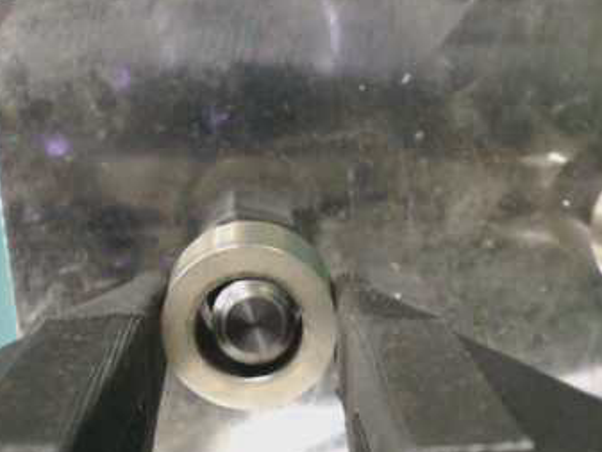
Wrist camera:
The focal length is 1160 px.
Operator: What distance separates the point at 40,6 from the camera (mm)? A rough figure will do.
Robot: 200 millimetres
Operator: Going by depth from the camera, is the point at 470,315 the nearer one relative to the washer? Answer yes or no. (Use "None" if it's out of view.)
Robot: No
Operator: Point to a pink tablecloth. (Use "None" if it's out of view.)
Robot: None
